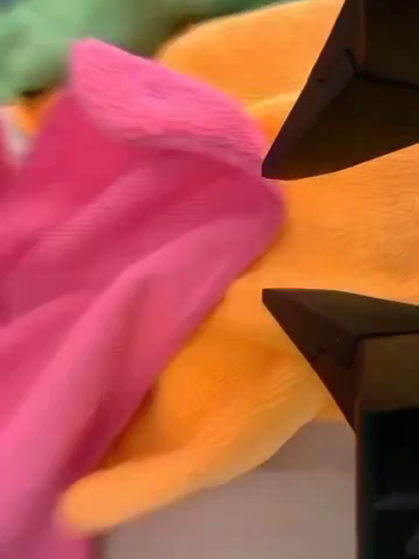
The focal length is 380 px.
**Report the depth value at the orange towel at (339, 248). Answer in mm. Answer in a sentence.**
The orange towel at (339, 248) sits 125 millimeters from the camera.

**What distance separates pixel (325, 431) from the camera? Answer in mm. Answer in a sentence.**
The range from the camera to pixel (325, 431) is 145 millimeters.

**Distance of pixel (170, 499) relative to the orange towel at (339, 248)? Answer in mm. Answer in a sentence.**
The estimated distance from pixel (170, 499) to the orange towel at (339, 248) is 97 millimeters.

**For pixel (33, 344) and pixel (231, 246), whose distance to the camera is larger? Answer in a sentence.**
Comparing pixel (231, 246) and pixel (33, 344), the more distant object is pixel (33, 344).

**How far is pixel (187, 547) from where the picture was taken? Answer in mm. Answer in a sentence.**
In this image, the depth of pixel (187, 547) is roughly 139 millimeters.

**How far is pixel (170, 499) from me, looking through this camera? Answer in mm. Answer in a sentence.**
The distance from the camera to pixel (170, 499) comes out to 122 millimeters.

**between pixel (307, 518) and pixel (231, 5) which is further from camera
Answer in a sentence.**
Comparing pixel (307, 518) with pixel (231, 5), the object at greater depth is pixel (231, 5).

